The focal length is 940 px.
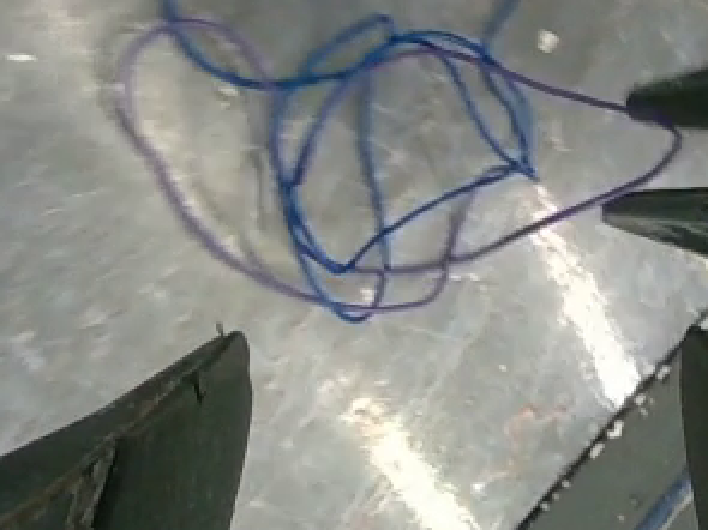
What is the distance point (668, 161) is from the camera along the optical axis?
341mm

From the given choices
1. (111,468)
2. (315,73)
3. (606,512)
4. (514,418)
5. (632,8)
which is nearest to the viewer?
(111,468)

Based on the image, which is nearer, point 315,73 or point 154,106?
point 154,106

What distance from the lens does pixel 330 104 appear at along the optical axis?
10.03 inches

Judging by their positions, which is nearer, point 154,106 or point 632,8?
point 154,106

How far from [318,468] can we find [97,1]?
14.7 cm

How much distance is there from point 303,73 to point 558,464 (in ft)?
0.607

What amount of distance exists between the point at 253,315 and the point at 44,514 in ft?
0.579

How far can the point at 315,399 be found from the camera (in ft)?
0.915

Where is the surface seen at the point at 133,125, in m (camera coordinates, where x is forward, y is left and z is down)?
(0.227, 0.051, -0.033)

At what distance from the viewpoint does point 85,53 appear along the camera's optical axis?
21.7 cm

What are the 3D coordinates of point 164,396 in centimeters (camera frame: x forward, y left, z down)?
(11.6, 2.2, 1.6)

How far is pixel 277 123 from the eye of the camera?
248 millimetres

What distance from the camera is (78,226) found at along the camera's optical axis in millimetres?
227

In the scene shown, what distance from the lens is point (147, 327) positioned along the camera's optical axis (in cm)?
24.4

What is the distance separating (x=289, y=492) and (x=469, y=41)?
0.143 metres

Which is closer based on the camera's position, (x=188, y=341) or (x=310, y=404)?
(x=188, y=341)

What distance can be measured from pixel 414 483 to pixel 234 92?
0.144 metres

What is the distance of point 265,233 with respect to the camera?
25.5cm

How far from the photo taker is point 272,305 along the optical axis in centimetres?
26.2

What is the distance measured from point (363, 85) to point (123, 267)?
0.262 feet

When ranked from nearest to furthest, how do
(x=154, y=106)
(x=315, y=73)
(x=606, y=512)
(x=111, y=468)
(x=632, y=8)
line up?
(x=111, y=468) → (x=154, y=106) → (x=315, y=73) → (x=632, y=8) → (x=606, y=512)

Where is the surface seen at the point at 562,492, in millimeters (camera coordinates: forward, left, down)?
(355, -80, 87)
